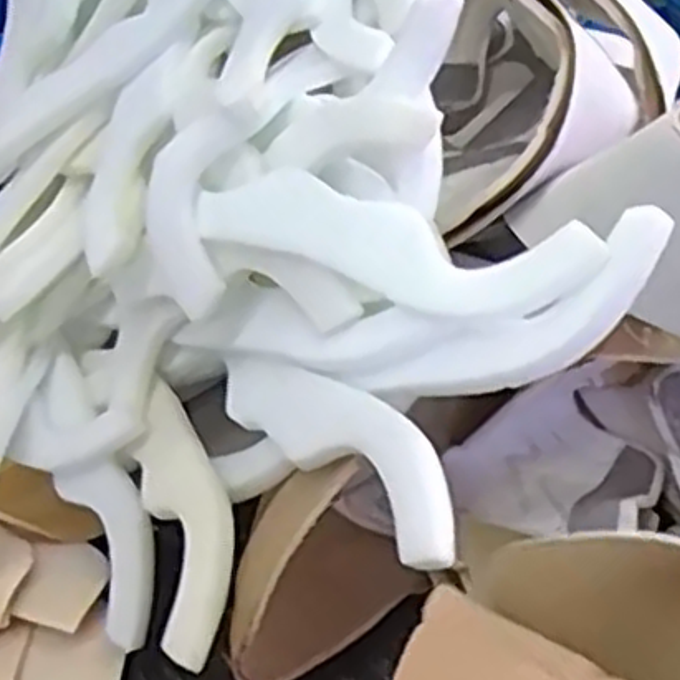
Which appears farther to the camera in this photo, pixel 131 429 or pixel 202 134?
pixel 131 429

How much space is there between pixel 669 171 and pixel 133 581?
0.254 metres

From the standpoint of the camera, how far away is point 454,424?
1.501 ft

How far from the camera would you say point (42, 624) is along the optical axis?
0.418 metres

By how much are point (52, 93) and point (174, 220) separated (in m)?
0.113

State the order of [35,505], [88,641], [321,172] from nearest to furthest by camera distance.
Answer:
[321,172]
[88,641]
[35,505]

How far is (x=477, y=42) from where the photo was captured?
1.607ft

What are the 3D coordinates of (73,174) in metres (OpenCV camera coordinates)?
(-0.117, -0.073, 0.443)

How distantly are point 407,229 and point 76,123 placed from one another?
18.2cm

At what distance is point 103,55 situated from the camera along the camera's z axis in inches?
17.25

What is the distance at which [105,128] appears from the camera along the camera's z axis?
43.6 centimetres

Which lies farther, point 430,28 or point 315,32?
point 315,32

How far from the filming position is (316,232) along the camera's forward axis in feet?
1.147

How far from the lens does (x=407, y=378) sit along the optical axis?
33.3 centimetres

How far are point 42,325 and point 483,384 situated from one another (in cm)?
22.1

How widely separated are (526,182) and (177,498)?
17.6cm

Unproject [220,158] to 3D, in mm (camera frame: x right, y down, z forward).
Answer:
(-44, -67, 367)

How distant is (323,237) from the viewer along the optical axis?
34.8cm

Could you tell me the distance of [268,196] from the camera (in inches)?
14.15

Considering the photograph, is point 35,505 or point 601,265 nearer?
point 601,265

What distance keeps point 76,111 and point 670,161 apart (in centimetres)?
24.9

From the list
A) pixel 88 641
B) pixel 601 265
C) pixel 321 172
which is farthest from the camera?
pixel 88 641

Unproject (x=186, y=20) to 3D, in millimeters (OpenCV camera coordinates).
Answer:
(-66, -137, 427)
